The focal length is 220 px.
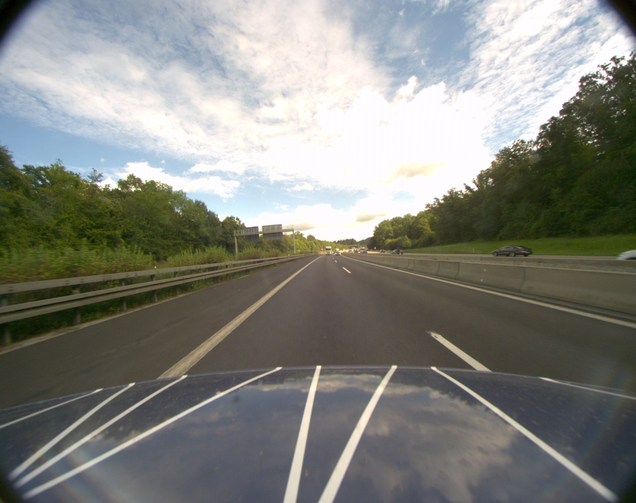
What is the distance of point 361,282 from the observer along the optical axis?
11.7 m

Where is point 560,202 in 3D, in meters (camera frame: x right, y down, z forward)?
(48.28, -10.34, 44.76)

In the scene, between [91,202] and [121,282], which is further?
[91,202]

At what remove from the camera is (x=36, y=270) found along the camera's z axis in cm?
526

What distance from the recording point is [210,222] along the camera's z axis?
161ft

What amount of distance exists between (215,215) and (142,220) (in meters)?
17.7

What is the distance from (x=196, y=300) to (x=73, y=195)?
1132 inches

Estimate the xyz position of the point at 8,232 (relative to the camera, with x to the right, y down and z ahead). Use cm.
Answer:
(-2718, -186, 1956)

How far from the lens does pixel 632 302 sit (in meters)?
4.79

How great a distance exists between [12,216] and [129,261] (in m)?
24.5

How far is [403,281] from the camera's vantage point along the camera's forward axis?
447 inches

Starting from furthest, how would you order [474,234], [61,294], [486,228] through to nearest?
[474,234], [486,228], [61,294]

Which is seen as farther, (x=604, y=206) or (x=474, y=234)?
(x=474, y=234)

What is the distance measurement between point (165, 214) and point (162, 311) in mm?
38007

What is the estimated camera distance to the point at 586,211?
116ft

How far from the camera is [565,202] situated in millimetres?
40597

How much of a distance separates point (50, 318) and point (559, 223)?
6070cm

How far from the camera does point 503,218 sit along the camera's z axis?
5608 cm

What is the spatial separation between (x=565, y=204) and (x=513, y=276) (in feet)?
177

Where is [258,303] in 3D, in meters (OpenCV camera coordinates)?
(-2.07, 1.67, 7.60)

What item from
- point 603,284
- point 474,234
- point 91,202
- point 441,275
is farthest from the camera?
point 474,234

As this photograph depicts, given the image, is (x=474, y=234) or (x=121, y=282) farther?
(x=474, y=234)

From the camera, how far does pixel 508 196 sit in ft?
195
